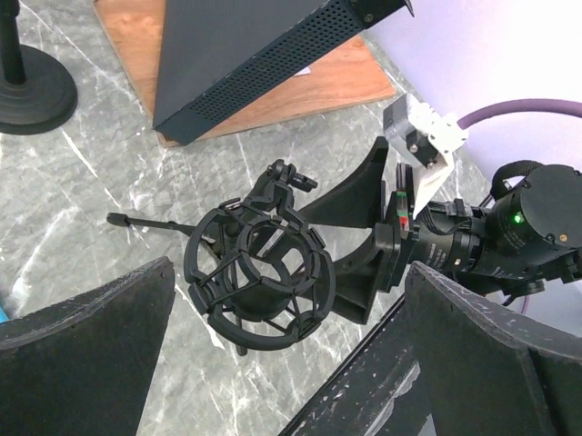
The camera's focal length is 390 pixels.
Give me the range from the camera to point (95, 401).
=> 9.3 centimeters
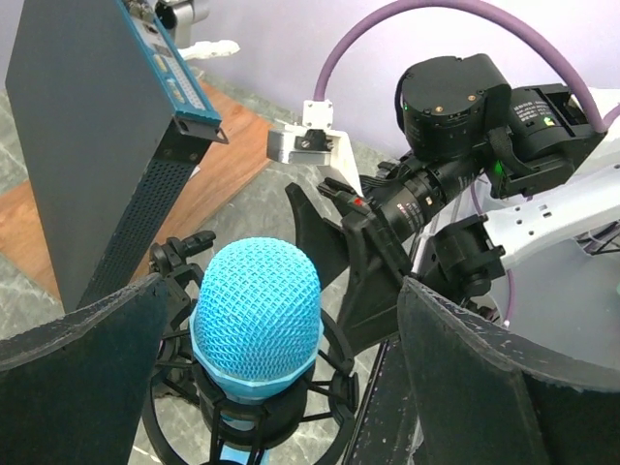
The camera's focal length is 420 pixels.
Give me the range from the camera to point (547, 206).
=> 48.3 centimeters
